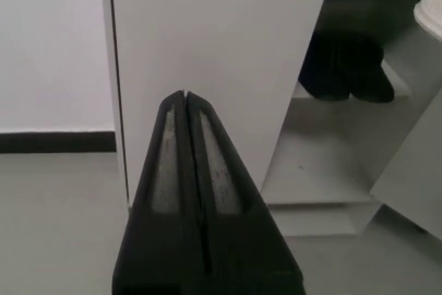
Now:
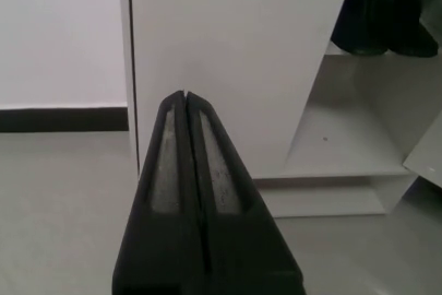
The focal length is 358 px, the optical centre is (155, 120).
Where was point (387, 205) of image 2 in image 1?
[358, 228]
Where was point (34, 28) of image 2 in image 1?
[33, 63]
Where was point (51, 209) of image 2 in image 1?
[49, 228]
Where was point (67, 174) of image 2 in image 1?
[63, 194]
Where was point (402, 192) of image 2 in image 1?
[370, 217]
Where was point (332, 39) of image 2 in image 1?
[301, 84]
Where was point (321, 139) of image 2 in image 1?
[296, 167]
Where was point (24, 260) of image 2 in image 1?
[23, 276]
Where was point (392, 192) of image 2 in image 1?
[362, 216]
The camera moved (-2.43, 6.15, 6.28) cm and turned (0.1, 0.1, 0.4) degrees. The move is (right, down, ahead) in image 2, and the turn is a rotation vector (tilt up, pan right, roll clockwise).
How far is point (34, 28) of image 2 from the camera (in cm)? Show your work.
Match in image 1: (33, 63)
Lens distortion: small
Corrected for the turn = (33, 63) rotated by (-0.1, -0.1, -0.4) degrees = (32, 64)
Shift in y = 64 − 28 = 36 px
Pixels from centre = 64 − 120 = -56 px
Depth = (focal length × move down − pixels from centre × move ahead) ÷ shift = (358 × 6.15 − (-56) × 6.28) ÷ 36 = (2201.7 − (-351.68)) ÷ 36 = 2553.38 ÷ 36 = 70.9 cm
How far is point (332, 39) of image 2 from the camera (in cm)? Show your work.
Match in image 1: (301, 84)
Lens distortion: small
Corrected for the turn = (301, 84) rotated by (-0.1, -0.1, -0.4) degrees = (300, 84)
Shift in y = 84 − 39 = 45 px
Pixels from centre = 84 − 120 = -36 px
Depth = (focal length × move down − pixels from centre × move ahead) ÷ shift = (358 × 6.15 − (-36) × 6.28) ÷ 45 = (2201.7 − (-226.08)) ÷ 45 = 2427.78 ÷ 45 = 54.0 cm
